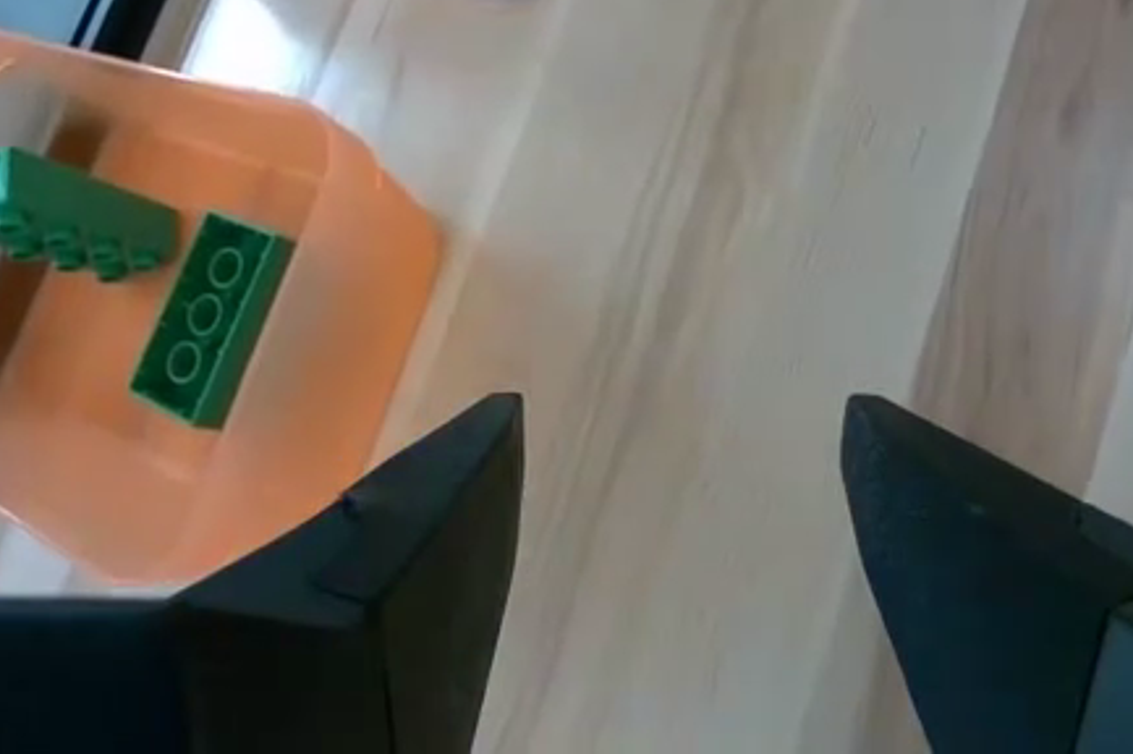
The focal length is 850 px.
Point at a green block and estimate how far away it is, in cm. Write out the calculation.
Pixel: (192, 362)
Endpoints: (172, 413), (250, 230)
Size in the image = √((250 − 172)² + (413 − 230)²) = 199 px
True size ≈ 6.2 cm
Distance = focal length × true size ÷ size in the image = 850 × 6.2 ÷ 199 = 26.5 cm
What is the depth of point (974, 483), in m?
0.080
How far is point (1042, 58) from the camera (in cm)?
21.8
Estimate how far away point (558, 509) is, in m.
0.231
